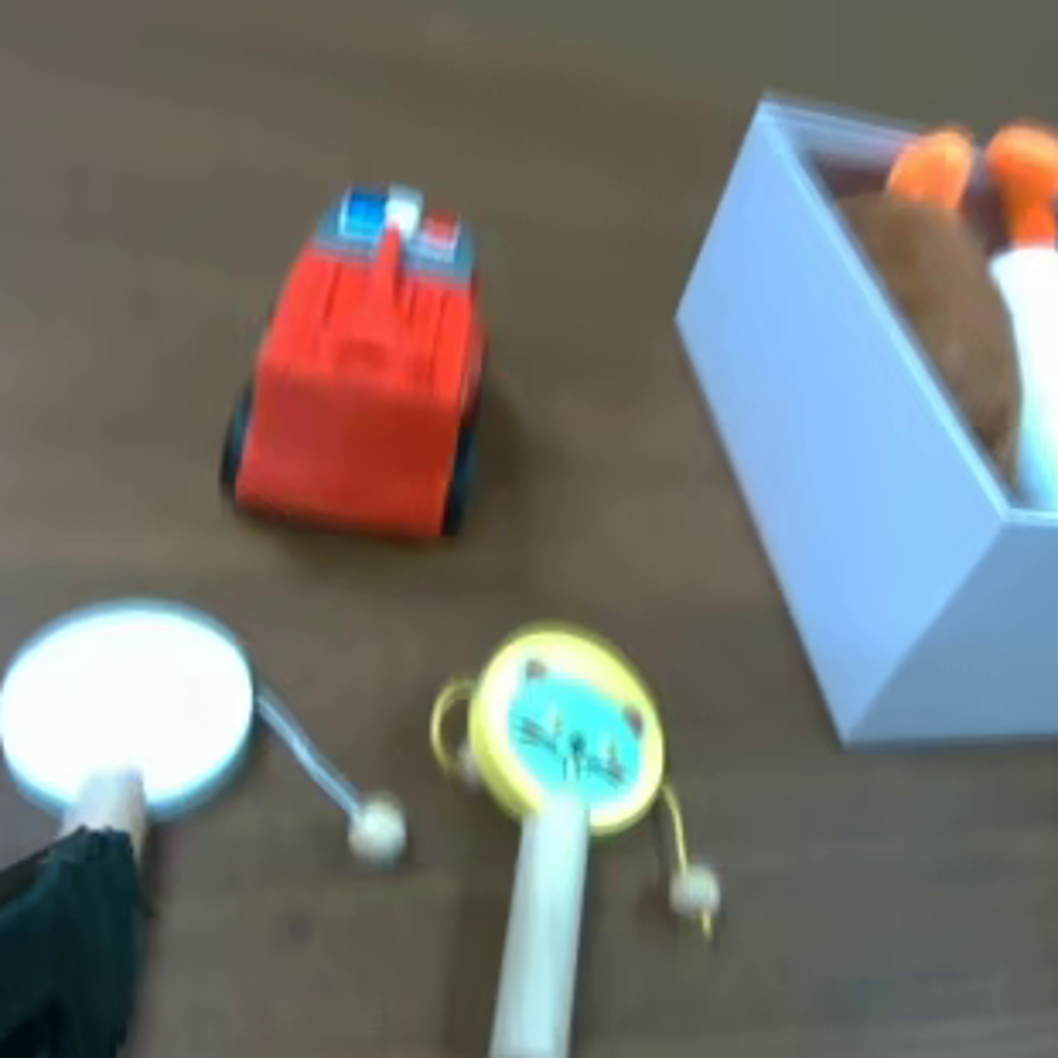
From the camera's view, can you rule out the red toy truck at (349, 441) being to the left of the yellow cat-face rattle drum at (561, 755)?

no

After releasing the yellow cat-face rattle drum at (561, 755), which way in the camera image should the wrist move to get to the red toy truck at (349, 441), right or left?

left

